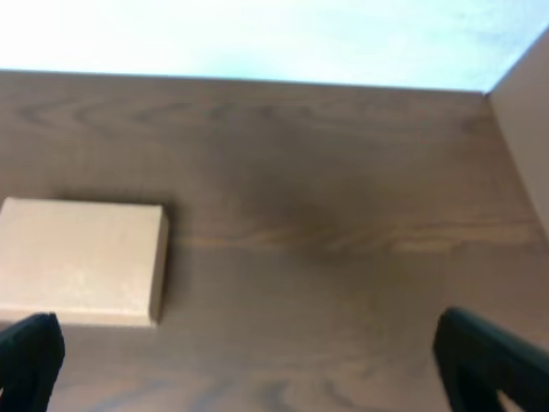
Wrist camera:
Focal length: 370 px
(1) Checking: how far is the point at (162,331) from my camera right now? Use a full sentence.
Solution: Judging by eye, the point at (162,331) is 485 millimeters from the camera.
(2) Quick one: the point at (408,81) nearer the lens than the point at (66,34)?
Solution: no
(3) how far between the point at (408,81) and the point at (162,331)
Use a full sentence.
Solution: The distance from the point at (408,81) to the point at (162,331) is 643 millimeters.
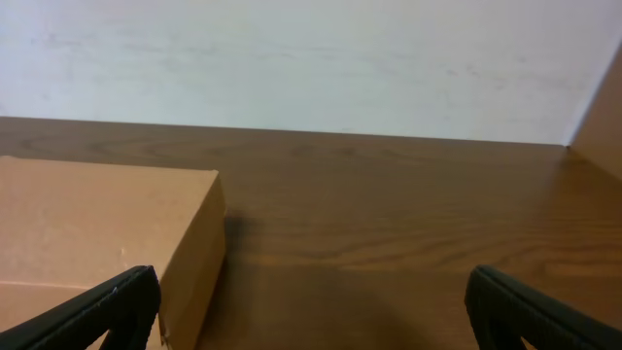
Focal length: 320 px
(4) Checking: how far is the point at (547,277) from my camera right now? Use a full sentence.
Solution: Judging by eye, the point at (547,277) is 329 millimeters from the camera.
(5) Quick one: the point at (34,186) nearer the lens than the point at (386,139)?
Solution: yes
(6) how far between the point at (43,256) and the point at (34,186)
Use a full sentence.
Solution: The distance from the point at (43,256) to the point at (34,186) is 87 millimeters.
